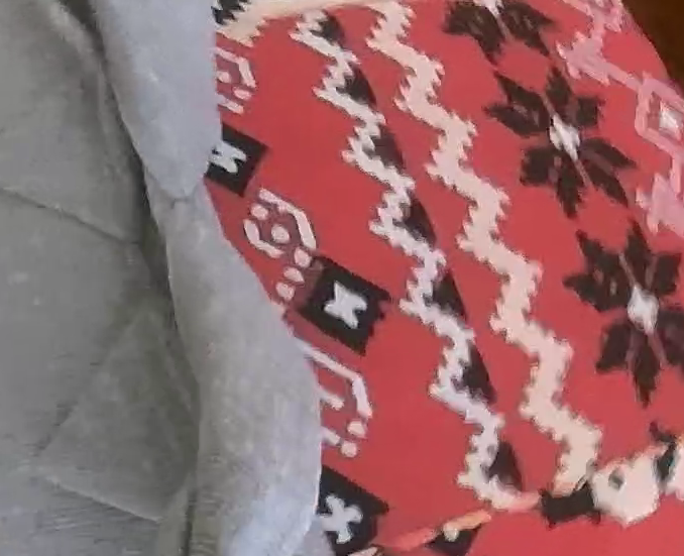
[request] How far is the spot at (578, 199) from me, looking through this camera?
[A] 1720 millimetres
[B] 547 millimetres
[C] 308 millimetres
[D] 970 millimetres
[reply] [C] 308 millimetres
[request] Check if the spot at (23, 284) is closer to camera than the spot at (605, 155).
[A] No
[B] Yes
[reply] [B] Yes
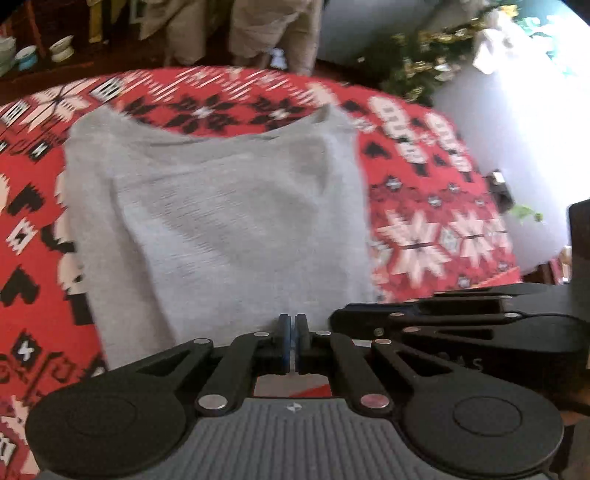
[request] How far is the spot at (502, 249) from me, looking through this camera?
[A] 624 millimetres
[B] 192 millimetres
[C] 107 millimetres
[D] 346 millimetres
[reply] [D] 346 millimetres
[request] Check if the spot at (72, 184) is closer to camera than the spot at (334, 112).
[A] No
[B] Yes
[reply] [B] Yes
